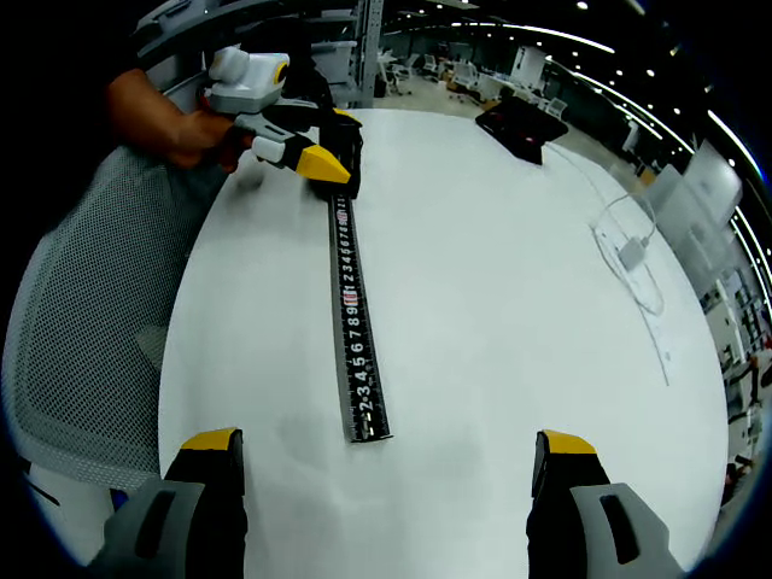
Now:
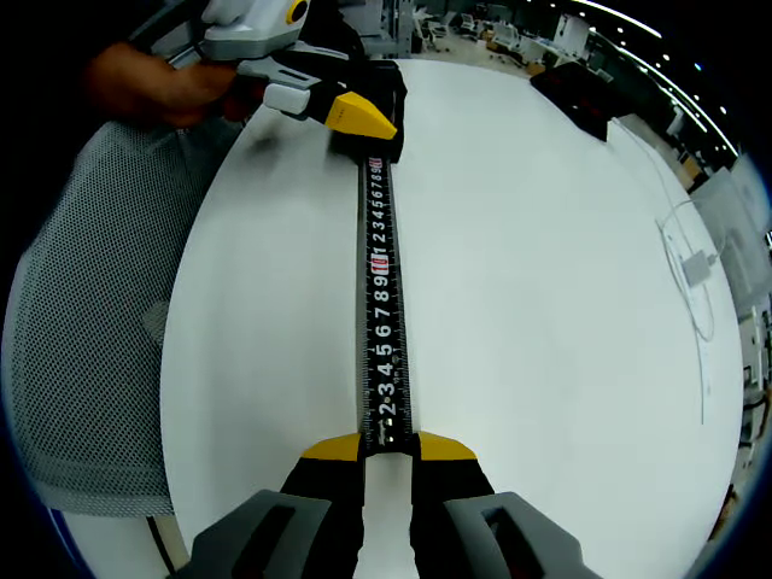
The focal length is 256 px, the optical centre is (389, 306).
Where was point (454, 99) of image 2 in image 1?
[405, 144]
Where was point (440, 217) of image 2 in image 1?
[392, 240]
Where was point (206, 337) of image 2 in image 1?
[205, 339]
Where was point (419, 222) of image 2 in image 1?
[375, 245]
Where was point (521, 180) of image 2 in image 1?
[460, 207]
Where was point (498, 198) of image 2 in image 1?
[439, 222]
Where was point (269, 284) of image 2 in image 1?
[259, 295]
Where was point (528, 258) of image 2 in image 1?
[465, 265]
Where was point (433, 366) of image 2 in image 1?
[392, 347]
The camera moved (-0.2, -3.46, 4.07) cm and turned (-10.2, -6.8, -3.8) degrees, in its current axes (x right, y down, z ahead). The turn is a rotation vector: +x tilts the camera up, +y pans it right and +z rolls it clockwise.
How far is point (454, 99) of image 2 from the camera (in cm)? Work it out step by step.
Match in image 1: (405, 144)
Lens distortion: too large to triangulate
Depth by eye ≈ 23.4 cm
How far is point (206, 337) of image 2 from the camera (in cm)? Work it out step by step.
Match in image 1: (205, 339)
Lens distortion: too large to triangulate
Depth by eye ≈ 14.0 cm
